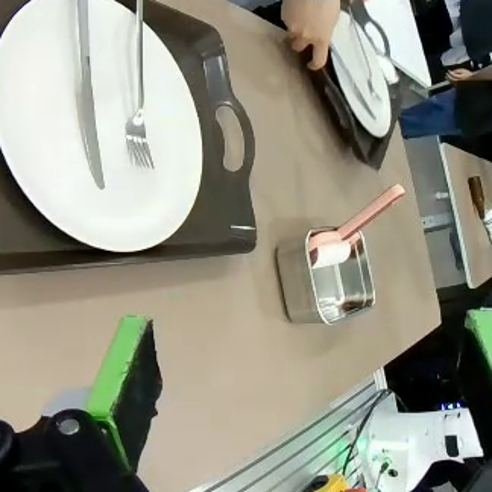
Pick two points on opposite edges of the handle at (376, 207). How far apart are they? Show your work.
True size ~ 10.9 cm
Edge pixels: (340, 237), (401, 187)
Size in pixels = sqrt((401 - 340)**2 + (237 - 187)**2) = 79 px
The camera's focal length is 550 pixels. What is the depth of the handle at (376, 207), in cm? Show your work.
Depth = focal length * true size / size in pixels = 550 * 10.9 / 79 = 75.9 cm
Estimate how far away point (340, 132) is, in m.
1.00
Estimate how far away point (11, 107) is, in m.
0.40
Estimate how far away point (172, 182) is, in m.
0.55
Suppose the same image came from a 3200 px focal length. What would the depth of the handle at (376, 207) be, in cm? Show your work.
Depth = focal length * true size / size in pixels = 3200 * 10.9 / 79 = 441.5 cm
